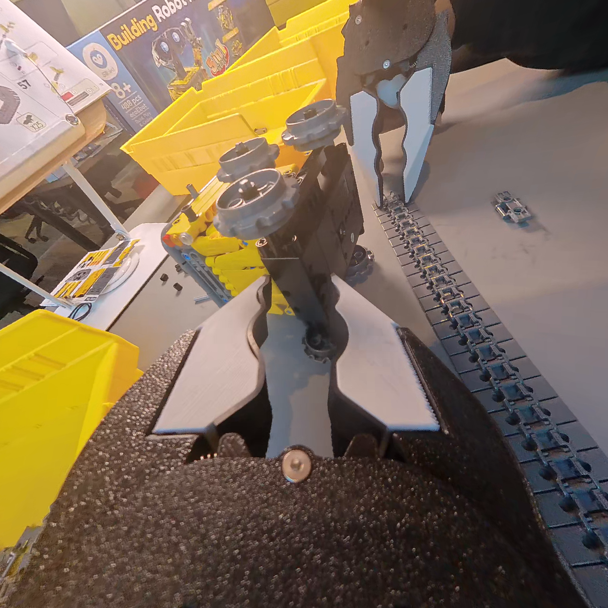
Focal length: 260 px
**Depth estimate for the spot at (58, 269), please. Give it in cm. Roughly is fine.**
245 centimetres.

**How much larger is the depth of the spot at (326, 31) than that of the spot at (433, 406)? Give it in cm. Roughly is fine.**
29 centimetres.

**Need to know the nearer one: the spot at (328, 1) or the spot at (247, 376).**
The spot at (247, 376).

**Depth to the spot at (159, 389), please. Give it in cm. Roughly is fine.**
7 centimetres.

